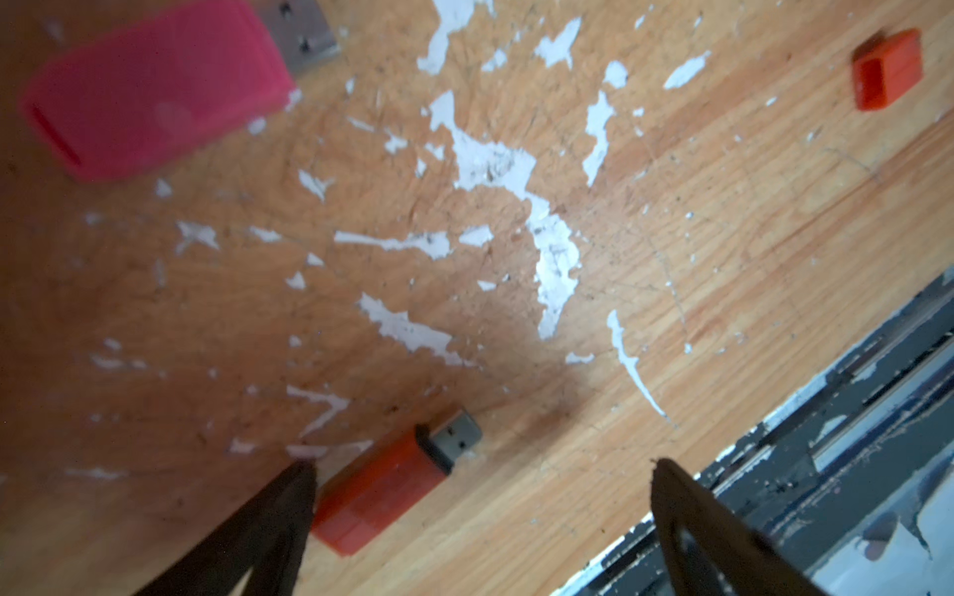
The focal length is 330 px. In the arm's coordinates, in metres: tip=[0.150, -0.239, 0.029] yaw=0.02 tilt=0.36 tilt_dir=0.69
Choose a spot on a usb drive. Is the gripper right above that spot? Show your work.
Usb drive: pixel (392, 483)
Going straight down, the gripper lands at: (472, 448)
Gap right in the image ≈ -0.025 m
Gap up in the image ≈ -0.003 m
Image right, in the arm's axes = (cos(yaw), sin(yaw)) = (cos(0.02), sin(0.02)) = (1.000, 0.020)
Image up, in the arm's axes = (-sin(yaw), cos(yaw)) = (-0.020, 1.000)
Move = gap right × image right + gap up × image up = -0.025 × (1.000, 0.020) + (-0.003) × (-0.020, 1.000) = (-0.025, -0.004) m
Target = tip + move = (0.150, -0.239) + (-0.025, -0.004) = (0.125, -0.243) m
Distance to move = √((-0.025)² + (-0.004)²) = 0.025 m
Lined up (within 0.02 m)? 0.025 ≥ 0.02, so no
